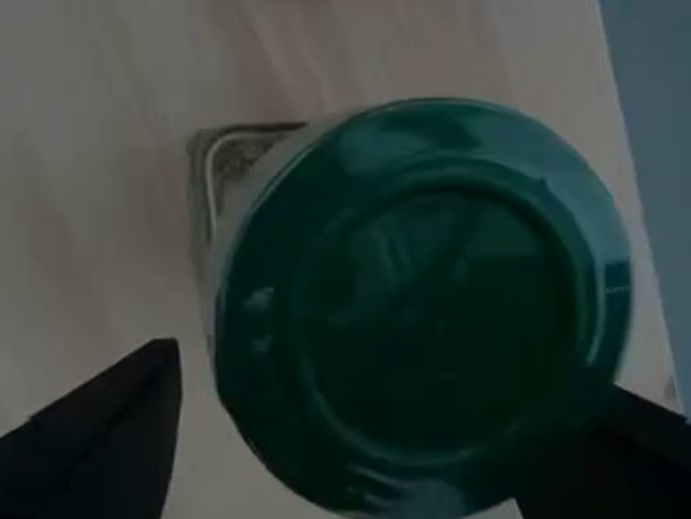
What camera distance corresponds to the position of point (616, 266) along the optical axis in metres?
0.07

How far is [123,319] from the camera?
0.523 ft

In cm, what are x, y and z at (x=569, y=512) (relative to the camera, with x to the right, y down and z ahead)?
(2.7, 3.1, 8.3)

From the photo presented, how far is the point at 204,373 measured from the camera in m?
0.17

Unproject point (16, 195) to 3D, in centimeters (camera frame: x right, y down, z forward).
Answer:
(-7.9, -1.6, 14.7)

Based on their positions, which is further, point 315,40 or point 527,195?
point 315,40

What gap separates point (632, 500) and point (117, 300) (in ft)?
0.41

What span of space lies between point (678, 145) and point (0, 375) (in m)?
1.33

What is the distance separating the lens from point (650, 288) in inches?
7.84

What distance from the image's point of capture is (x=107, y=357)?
160mm

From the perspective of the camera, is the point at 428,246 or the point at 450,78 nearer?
the point at 428,246

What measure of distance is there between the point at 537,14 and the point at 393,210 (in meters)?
0.13

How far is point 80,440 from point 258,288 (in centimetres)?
2.5

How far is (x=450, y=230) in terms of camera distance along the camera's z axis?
0.07 m

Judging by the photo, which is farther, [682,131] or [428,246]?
[682,131]

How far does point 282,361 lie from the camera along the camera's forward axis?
0.07 m

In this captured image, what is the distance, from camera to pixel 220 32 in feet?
0.50
